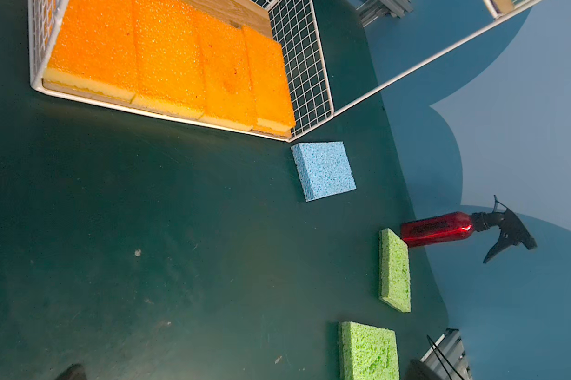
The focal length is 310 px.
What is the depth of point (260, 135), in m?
0.404
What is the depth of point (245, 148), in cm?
38.3
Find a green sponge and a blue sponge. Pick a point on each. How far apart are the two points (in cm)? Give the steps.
Green sponge: at (368, 343), depth ≈ 41.8 cm
Blue sponge: at (322, 160), depth ≈ 45.9 cm
Offset across the image ≈ 23.8 cm
Depth offset = 45.9 - 41.8 = 4.1 cm
Distance = √(offset across the image² + depth offset²) = √(23.8² + 4.1²) = 24.2 cm
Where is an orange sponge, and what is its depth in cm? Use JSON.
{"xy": [92, 63], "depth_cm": 24.2}
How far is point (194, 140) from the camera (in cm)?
33.3
